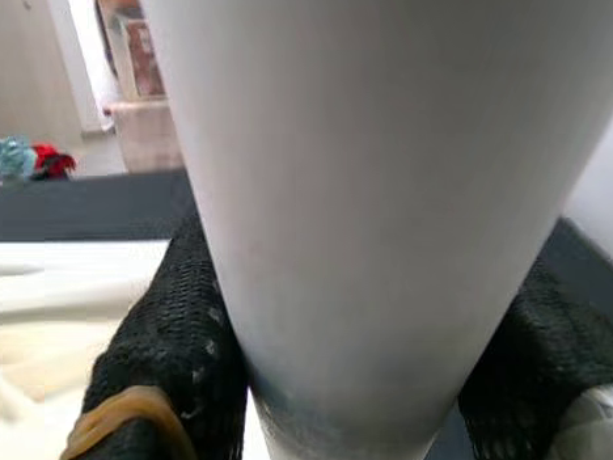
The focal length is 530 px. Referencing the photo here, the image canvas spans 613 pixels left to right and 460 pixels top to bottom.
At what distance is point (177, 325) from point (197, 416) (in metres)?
0.01

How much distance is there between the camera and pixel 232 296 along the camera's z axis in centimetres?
5.8

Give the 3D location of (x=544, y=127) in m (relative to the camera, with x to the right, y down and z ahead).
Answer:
(0.019, -0.008, 0.043)

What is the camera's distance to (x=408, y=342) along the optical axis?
0.180ft

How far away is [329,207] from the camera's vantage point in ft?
0.16

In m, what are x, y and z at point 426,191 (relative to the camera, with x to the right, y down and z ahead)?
(0.010, -0.003, 0.046)

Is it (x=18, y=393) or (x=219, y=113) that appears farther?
(x=18, y=393)

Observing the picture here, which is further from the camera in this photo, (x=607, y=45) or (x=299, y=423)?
(x=299, y=423)

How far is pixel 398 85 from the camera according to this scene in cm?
3.9

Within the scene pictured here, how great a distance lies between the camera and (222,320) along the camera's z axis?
65mm

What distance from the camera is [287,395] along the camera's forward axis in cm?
6.5

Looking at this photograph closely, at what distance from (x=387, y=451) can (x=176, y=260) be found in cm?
3.8

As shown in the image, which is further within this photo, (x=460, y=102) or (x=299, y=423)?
(x=299, y=423)

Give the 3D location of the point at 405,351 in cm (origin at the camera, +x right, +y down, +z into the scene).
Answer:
(1.0, 1.2, 5.6)

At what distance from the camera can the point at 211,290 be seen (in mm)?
67

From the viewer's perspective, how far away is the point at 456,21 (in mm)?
35

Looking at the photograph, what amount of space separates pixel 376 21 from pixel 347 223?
0.064 feet

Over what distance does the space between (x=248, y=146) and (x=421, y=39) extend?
0.02 m

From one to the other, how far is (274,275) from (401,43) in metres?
0.03

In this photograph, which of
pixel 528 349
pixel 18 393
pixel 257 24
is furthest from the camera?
pixel 18 393

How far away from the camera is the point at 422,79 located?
1.51 inches

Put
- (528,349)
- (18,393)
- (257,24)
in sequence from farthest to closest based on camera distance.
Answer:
1. (18,393)
2. (528,349)
3. (257,24)
